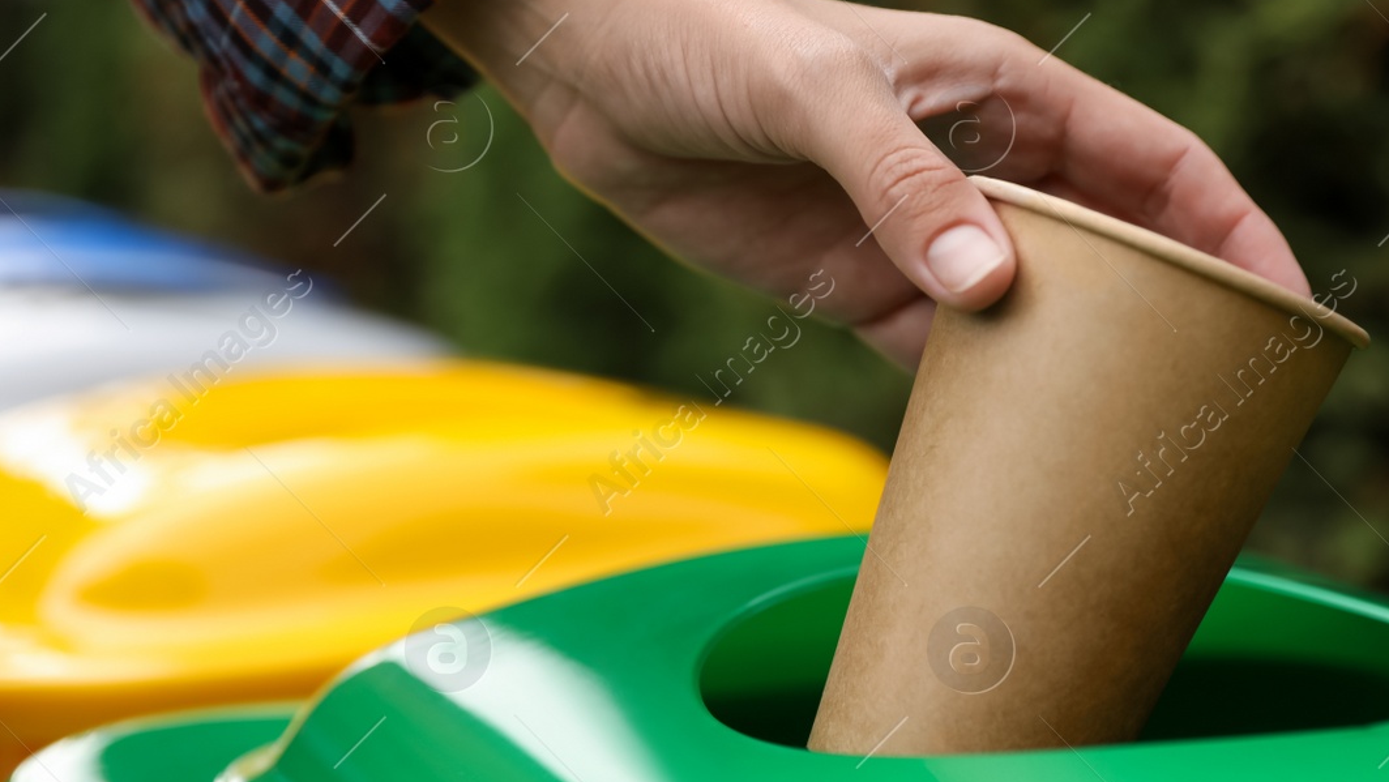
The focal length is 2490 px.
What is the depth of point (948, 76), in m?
0.593
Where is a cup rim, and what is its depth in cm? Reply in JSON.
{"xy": [1172, 256], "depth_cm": 47.6}
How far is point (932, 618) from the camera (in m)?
0.503
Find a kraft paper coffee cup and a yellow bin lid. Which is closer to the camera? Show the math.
Kraft paper coffee cup: pixel (1071, 487), depth ≈ 48.9 cm
Yellow bin lid: pixel (270, 529), depth ≈ 74.1 cm
Compare the depths: 48.9 < 74.1
Answer: kraft paper coffee cup
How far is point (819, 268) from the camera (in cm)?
68.1
